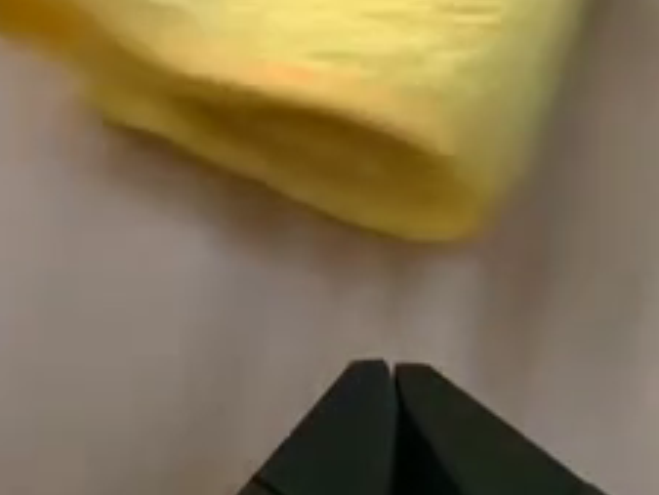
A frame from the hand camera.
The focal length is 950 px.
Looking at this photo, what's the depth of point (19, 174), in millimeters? 133mm.
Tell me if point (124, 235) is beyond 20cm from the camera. No.
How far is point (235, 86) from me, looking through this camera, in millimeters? 117mm.
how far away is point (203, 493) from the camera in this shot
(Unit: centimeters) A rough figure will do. 13cm.
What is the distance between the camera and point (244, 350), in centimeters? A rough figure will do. 13cm.
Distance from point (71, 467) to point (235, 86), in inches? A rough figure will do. 2in.
